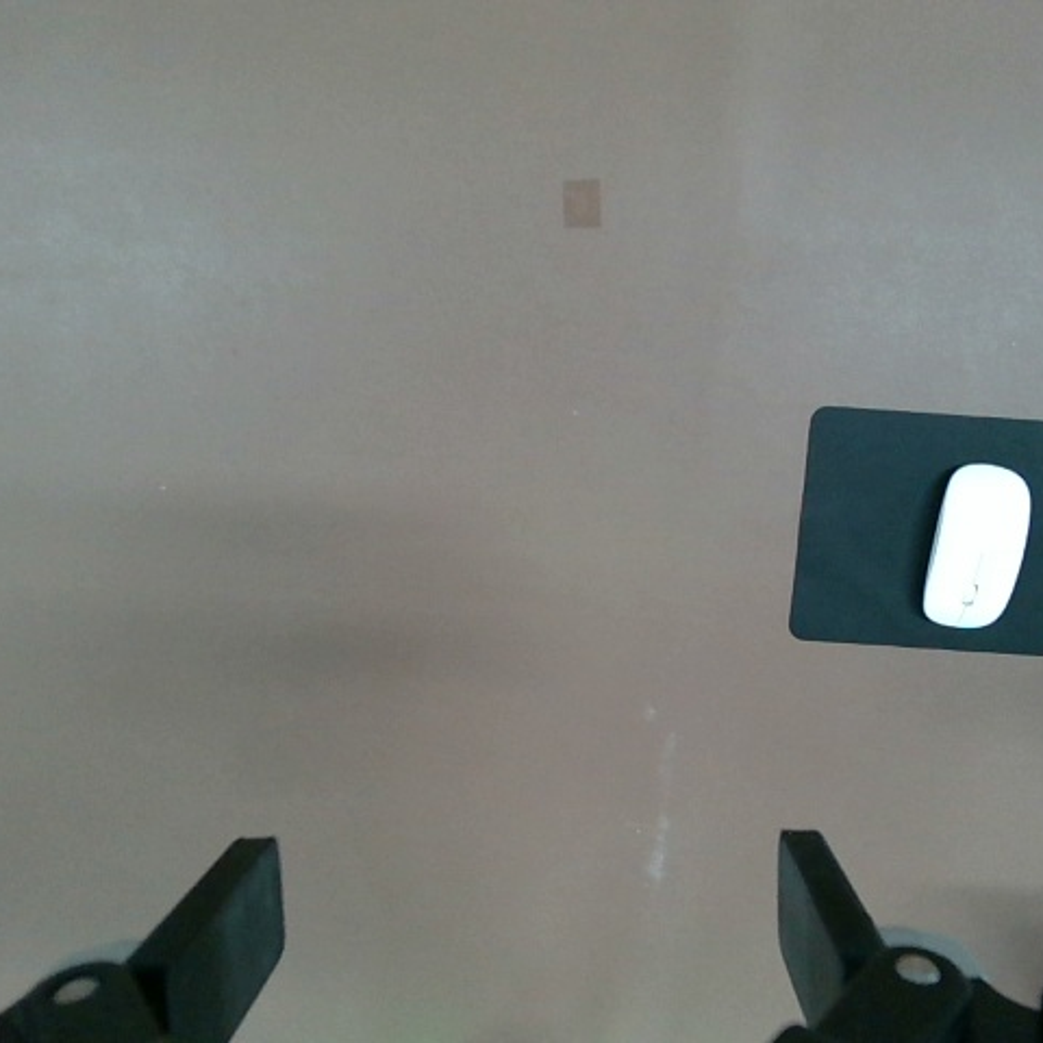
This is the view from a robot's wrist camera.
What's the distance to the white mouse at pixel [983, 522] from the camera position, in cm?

55.9 cm

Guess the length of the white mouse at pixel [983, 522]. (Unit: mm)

111 mm

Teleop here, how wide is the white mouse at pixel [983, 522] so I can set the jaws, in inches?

2.3 in

